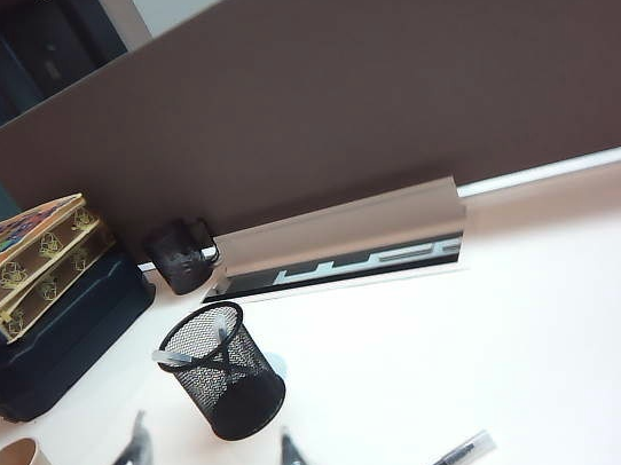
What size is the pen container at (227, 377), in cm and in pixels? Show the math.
Actual size ≈ 12.7 cm
Edges: (185, 319), (268, 421)
Apparent size = sqrt((268 - 185)^2 + (421 - 319)^2) = 132 px
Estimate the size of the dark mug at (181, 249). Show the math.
Actual size ≈ 10.8 cm
Edges: (169, 224), (200, 285)
Apparent size = sqrt((200 - 169)^2 + (285 - 224)^2) = 68 px
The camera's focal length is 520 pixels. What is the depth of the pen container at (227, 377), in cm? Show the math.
Distance from the camera = focal length * actual size / apparent size = 520 * 12.7 / 132 = 50.0 cm
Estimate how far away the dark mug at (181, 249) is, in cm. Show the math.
Distance from the camera = focal length * actual size / apparent size = 520 * 10.8 / 68 = 82.6 cm
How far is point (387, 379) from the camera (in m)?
0.458
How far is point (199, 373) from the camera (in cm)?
45.6
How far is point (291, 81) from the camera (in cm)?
64.3
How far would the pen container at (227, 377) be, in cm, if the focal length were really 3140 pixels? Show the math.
Distance from the camera = focal length * actual size / apparent size = 3140 * 12.7 / 132 = 302.1 cm
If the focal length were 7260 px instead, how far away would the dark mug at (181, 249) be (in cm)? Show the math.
Distance from the camera = focal length * actual size / apparent size = 7260 * 10.8 / 68 = 1153.1 cm
